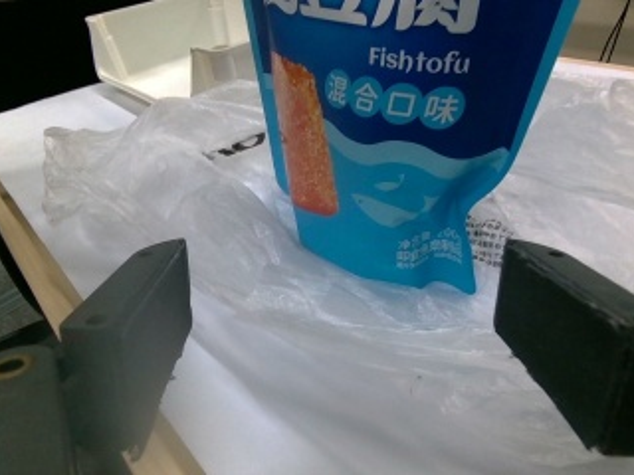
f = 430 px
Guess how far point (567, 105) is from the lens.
372 mm.

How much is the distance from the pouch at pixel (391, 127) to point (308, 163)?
57 mm.

